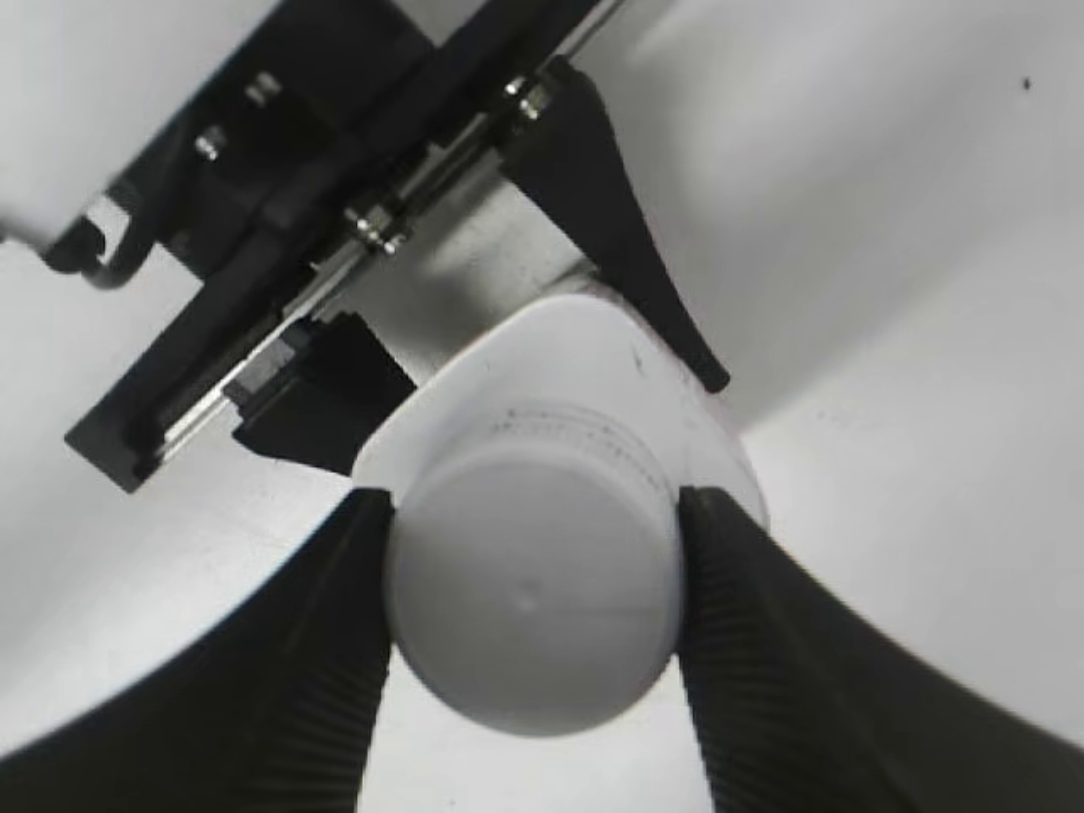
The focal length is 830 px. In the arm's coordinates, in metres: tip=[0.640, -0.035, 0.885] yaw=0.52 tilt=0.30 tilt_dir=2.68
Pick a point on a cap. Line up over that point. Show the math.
Cap: at (534, 585)
Spot straight below the gripper: (537, 549)
Gap right in the image ≈ 0.003 m
Gap up in the image ≈ 0.005 m (as if seen from straight overhead; perspective puts the point's pixel below the landing spot)
Image right, in the arm's axes = (cos(yaw), sin(yaw)) = (cos(0.52), sin(0.52)) = (0.868, 0.497)
Image up, in the arm's axes = (-sin(yaw), cos(yaw)) = (-0.497, 0.868)
Move = gap right × image right + gap up × image up = 0.003 × (0.868, 0.497) + 0.005 × (-0.497, 0.868) = (0.000, 0.006) m
Target = tip + move = (0.640, -0.035) + (0.000, 0.006) = (0.640, -0.029) m
Length of the move = √(0.000² + 0.006²) = 0.006 m
Lined up before moving (within 0.02 m)? 0.006 < 0.02, so yes
